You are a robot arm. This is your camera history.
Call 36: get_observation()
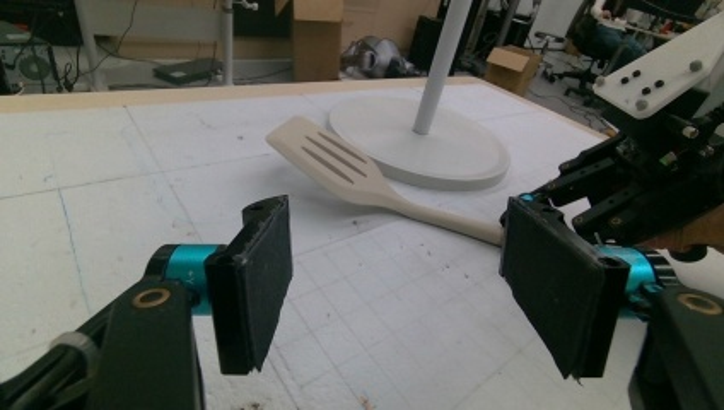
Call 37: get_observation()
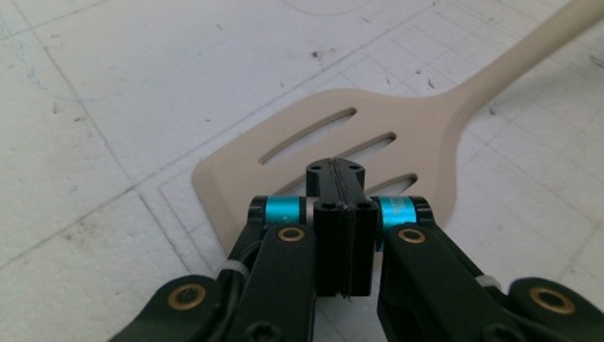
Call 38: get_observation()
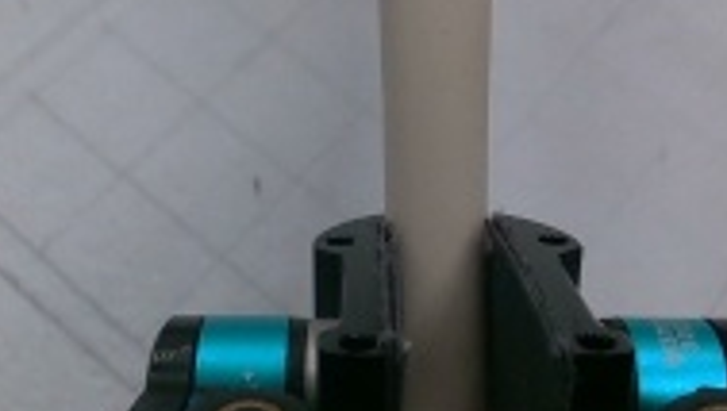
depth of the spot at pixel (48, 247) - 140 mm.
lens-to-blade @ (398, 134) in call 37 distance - 134 mm.
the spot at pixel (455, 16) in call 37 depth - 177 mm.
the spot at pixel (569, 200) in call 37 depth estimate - 118 mm.
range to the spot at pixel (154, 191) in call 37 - 119 mm.
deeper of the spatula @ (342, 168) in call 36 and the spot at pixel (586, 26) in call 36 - The spot at pixel (586, 26) in call 36.
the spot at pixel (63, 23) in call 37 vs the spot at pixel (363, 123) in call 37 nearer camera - The spot at pixel (363, 123) in call 37.
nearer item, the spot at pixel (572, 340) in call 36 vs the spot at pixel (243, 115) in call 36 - The spot at pixel (572, 340) in call 36.
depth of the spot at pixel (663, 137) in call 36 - 225 mm.
